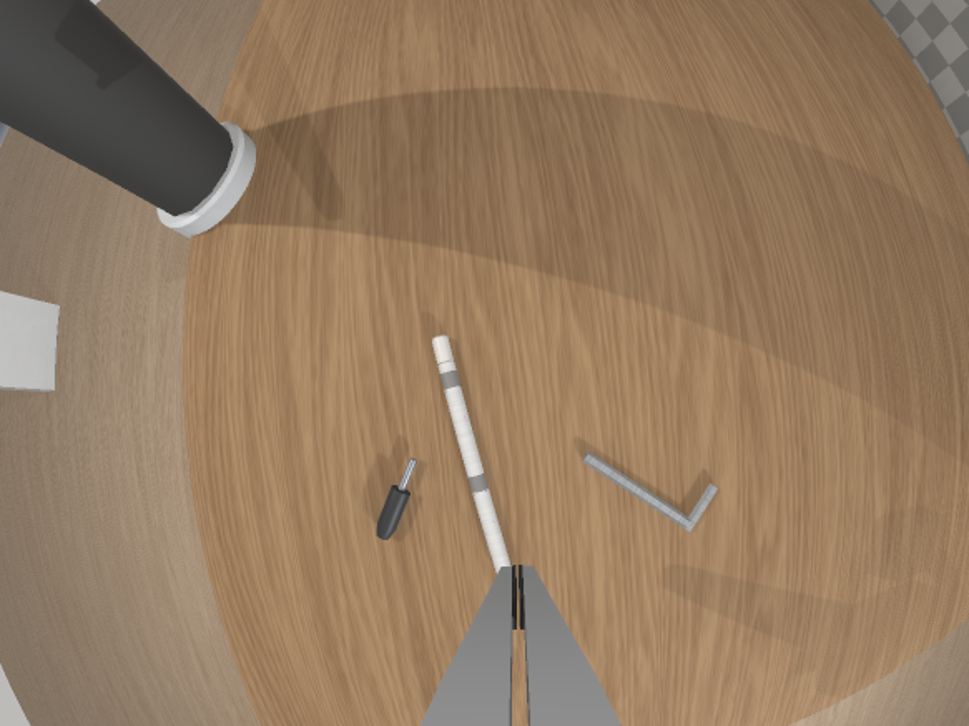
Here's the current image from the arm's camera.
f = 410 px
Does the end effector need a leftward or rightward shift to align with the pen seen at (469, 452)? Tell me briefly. Left, as far as I can tell.
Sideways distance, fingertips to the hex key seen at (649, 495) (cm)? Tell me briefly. From here, 6.9 centimetres right.
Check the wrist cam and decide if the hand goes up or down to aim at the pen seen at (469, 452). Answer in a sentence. That's a move up.
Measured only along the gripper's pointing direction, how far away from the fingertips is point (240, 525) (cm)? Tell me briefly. 9.1 centimetres or so.
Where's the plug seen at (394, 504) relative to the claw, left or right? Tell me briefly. Left, that's it.
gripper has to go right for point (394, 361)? No
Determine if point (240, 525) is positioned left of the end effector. Yes
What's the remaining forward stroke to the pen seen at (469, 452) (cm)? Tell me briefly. 7.9 centimetres ahead.
